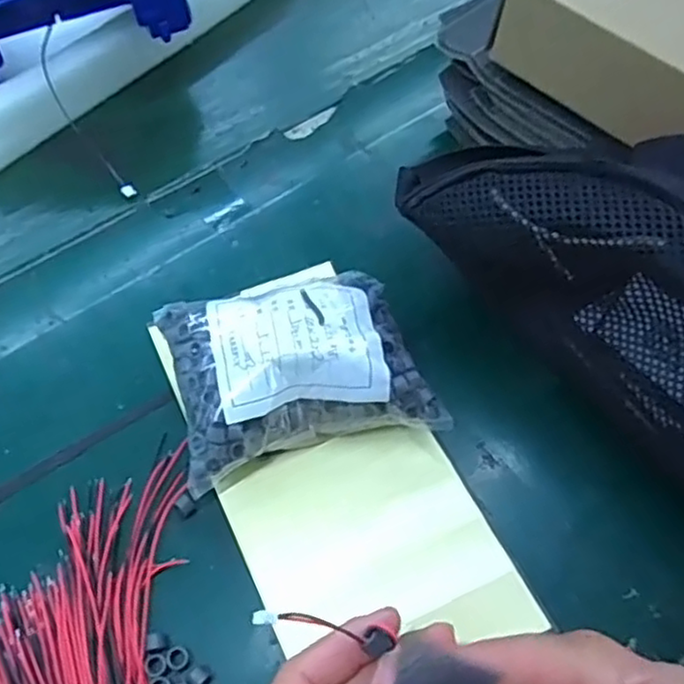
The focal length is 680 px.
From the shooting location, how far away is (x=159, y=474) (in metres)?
0.353

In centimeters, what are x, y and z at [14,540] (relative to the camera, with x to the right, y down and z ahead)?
(-16.6, 10.1, 33.0)

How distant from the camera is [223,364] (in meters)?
0.337

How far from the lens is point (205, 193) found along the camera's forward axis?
0.461 meters

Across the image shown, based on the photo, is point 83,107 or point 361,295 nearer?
point 361,295

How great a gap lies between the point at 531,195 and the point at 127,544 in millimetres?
266

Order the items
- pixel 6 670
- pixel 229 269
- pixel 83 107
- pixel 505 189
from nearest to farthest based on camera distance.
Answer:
pixel 6 670, pixel 505 189, pixel 229 269, pixel 83 107

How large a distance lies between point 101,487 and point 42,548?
0.133 ft

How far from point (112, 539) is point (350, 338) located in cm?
15.7

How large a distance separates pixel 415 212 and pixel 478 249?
0.129 feet

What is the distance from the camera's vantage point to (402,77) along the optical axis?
20.99 inches

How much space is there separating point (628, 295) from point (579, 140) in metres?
0.145

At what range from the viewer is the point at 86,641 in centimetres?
29.8

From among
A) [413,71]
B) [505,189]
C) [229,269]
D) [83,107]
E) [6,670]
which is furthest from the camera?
[413,71]

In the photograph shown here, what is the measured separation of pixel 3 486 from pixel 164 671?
5.20 inches

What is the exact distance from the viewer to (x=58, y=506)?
33.9 cm

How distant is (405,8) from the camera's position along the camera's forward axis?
596 mm

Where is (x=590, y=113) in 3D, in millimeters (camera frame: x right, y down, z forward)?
(143, -132, 416)

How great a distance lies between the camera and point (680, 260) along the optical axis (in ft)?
1.034

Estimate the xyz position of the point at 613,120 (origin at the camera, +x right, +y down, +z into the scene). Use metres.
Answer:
(0.153, -0.125, 0.406)

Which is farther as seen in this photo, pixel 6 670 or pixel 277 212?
pixel 277 212

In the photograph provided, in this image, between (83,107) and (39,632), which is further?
(83,107)

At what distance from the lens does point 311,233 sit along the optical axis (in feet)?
1.493
